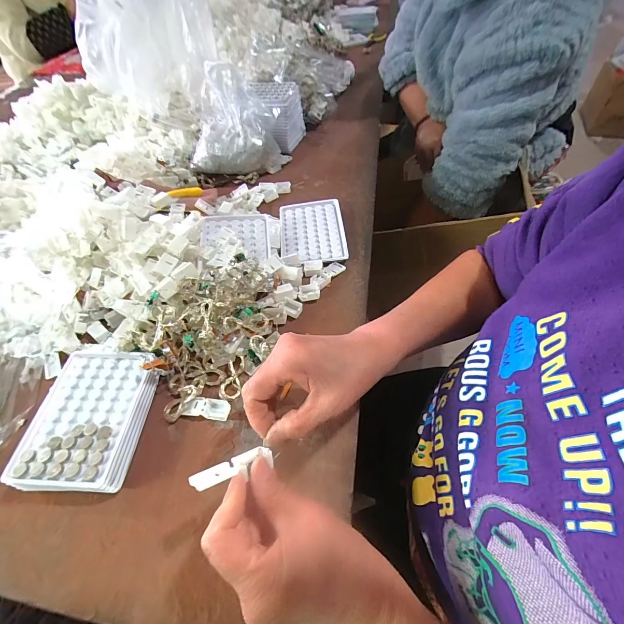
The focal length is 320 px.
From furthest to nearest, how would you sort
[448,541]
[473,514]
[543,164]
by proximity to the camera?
[543,164], [448,541], [473,514]

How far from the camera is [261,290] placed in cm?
40.6

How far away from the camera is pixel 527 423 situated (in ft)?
0.655

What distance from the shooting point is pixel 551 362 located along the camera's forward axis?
196 mm

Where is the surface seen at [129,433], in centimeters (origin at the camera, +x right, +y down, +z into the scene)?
(-17.8, 11.8, 31.2)

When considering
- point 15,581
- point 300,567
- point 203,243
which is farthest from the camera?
point 203,243

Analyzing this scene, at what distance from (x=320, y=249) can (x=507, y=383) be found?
306mm

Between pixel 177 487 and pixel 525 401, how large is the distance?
29.5 cm

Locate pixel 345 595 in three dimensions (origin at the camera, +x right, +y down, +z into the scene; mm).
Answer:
(19, 159, 180)

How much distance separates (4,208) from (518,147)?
3.010 ft

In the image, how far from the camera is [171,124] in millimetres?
656

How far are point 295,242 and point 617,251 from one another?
1.191 feet

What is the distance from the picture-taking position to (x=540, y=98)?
57.6cm

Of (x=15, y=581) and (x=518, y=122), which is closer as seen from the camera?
(x=15, y=581)

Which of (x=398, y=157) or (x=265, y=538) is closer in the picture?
(x=265, y=538)

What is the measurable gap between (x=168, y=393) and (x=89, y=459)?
0.291 feet

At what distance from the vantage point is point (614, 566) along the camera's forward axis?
133 mm

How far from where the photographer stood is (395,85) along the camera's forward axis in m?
0.807

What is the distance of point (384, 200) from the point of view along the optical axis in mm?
839

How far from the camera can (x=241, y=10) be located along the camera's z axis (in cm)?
97.3

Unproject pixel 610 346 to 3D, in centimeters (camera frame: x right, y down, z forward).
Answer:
(15.3, 1.8, 16.5)

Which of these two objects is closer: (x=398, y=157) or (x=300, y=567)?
(x=300, y=567)

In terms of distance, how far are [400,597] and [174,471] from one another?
0.216m
